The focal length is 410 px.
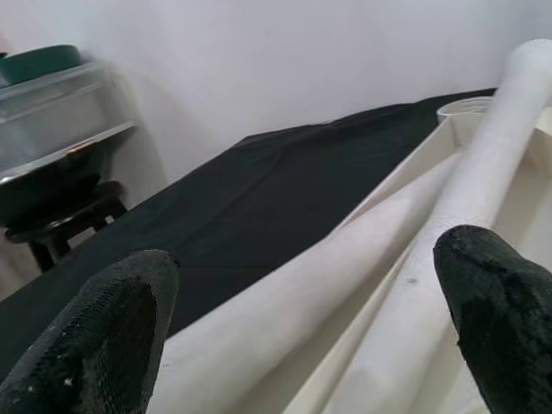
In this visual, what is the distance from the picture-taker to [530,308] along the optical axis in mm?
65

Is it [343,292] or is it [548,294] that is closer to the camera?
[548,294]

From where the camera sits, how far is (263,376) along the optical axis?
16.3 centimetres

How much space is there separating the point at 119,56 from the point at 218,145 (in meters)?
0.27

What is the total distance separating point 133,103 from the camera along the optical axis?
0.86 meters

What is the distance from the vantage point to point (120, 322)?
0.07 meters

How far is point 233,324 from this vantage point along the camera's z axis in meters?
0.16

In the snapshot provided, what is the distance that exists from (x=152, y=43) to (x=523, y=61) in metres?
0.66

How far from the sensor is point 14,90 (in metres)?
0.80

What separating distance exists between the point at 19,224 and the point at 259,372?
981mm

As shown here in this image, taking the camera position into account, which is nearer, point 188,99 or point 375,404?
point 375,404

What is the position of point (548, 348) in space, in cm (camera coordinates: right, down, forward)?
(4.1, 2.1, 6.1)

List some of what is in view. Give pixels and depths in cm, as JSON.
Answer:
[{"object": "stand", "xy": [63, 224], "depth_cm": 88.8}, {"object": "loose legs", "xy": [474, 175], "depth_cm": 23.5}]

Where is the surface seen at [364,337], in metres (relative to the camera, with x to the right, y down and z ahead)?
(0.035, 0.052, 0.161)

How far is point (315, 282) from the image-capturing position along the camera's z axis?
0.618 feet

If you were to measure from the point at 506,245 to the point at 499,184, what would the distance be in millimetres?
164

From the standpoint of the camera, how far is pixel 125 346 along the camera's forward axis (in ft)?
0.23

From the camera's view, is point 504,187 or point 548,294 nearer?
point 548,294
